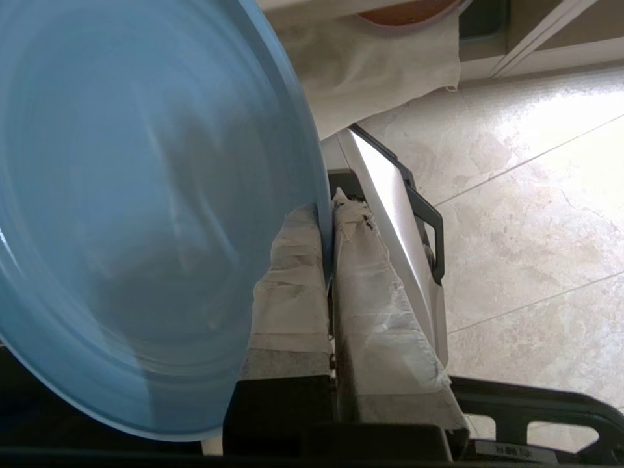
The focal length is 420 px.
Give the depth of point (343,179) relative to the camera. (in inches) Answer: Looks like 33.3 inches.
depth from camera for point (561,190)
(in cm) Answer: Maybe 97.5 centimetres.
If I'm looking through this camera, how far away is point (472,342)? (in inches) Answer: Around 44.8 inches.
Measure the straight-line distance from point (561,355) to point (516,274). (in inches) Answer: roughly 9.6 inches
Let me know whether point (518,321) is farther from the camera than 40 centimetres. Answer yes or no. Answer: Yes
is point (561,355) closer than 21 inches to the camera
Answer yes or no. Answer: No
